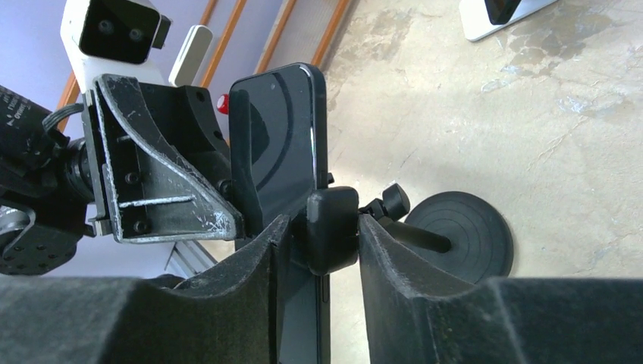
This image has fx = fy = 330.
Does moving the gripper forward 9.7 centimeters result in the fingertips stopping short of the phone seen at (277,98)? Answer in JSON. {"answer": false}
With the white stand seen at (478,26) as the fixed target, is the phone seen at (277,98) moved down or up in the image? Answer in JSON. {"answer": "up"}
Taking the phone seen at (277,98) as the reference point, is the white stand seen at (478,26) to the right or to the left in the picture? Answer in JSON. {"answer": "right"}
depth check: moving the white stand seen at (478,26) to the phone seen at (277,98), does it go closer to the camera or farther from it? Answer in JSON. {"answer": "closer"}
